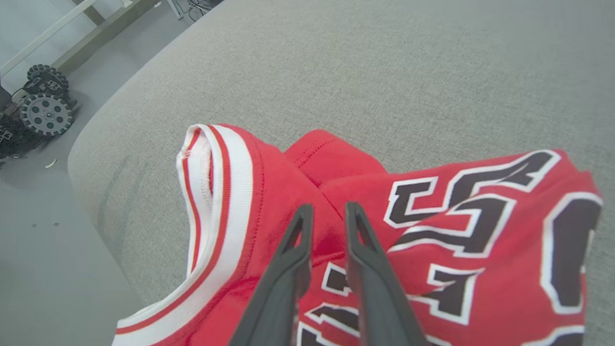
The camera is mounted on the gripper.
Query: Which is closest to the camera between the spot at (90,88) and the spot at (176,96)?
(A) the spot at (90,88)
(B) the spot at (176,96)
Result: (B) the spot at (176,96)
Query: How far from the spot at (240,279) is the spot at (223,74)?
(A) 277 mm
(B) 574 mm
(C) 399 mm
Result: (A) 277 mm
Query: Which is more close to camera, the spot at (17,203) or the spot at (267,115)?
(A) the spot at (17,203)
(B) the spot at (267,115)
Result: (B) the spot at (267,115)
